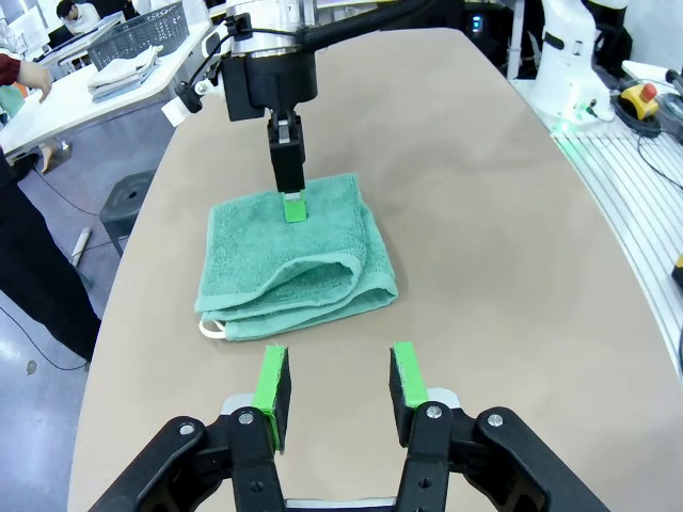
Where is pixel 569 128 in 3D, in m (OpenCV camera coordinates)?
(0.492, -0.288, 0.696)

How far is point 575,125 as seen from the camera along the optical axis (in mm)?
696

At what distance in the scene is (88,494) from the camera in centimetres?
26.3

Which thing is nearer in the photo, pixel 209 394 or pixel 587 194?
pixel 209 394

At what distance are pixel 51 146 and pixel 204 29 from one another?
8.596 feet

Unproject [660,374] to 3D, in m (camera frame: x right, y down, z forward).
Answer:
(0.299, 0.105, 0.262)

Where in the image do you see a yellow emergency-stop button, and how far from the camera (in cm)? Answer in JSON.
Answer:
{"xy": [640, 99], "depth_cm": 67.6}

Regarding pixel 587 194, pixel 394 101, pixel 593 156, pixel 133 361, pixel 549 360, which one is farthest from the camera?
pixel 593 156

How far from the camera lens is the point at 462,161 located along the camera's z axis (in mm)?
467

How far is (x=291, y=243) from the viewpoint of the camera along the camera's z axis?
395mm

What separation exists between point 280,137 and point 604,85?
800mm

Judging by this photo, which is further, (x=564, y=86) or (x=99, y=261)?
(x=99, y=261)

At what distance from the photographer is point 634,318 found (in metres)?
0.302

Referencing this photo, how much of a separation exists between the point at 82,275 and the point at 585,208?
2.049 m

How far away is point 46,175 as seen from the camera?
2466 millimetres

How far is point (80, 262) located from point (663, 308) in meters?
2.296

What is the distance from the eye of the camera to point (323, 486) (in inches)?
10.37

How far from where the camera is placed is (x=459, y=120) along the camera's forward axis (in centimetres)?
52.7
